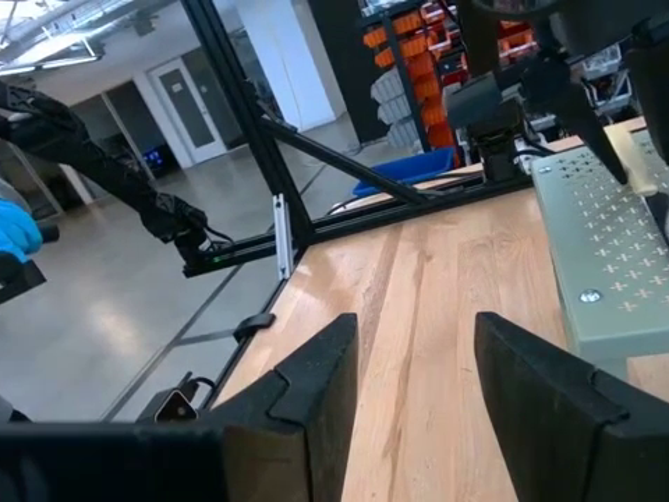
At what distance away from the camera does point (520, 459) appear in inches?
3.10

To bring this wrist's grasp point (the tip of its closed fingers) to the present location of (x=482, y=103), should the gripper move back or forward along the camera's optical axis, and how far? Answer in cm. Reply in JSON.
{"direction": "forward", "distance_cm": 15.3}

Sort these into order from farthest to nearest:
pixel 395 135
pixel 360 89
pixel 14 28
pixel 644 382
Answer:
pixel 14 28 → pixel 360 89 → pixel 395 135 → pixel 644 382

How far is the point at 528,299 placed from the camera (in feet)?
1.489

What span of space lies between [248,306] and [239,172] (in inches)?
103.94

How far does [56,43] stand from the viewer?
4.975 m

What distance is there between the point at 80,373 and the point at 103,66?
3697 mm

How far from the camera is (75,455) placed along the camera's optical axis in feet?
0.121

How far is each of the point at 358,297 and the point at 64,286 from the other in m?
5.112

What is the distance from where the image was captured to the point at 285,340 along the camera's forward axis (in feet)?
1.887

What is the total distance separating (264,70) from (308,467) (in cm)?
569.5

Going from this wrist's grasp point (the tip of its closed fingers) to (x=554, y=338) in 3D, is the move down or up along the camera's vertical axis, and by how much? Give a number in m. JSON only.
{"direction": "down", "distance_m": 0.060}

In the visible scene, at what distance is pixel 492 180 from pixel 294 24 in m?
4.956

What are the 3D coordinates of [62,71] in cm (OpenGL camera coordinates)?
(-294.5, 194.5, -512.7)

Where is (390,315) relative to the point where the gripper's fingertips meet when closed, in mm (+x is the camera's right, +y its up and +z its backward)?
(48, -57, -422)

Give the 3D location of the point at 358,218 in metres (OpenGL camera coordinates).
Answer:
(0.046, 0.059, -0.813)

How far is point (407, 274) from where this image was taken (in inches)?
23.65

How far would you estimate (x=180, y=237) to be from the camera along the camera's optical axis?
901 mm

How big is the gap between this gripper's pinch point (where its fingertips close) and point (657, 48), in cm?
23.2

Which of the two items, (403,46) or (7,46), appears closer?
(403,46)

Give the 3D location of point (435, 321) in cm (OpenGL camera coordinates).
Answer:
(11.1, -7.7, -48.5)

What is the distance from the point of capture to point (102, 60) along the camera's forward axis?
201.60 inches

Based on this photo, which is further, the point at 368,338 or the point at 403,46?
the point at 403,46

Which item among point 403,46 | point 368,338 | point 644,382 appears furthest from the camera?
point 403,46

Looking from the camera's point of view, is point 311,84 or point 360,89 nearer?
point 360,89

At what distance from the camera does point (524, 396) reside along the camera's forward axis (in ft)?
0.251

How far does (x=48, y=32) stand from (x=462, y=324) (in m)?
5.871
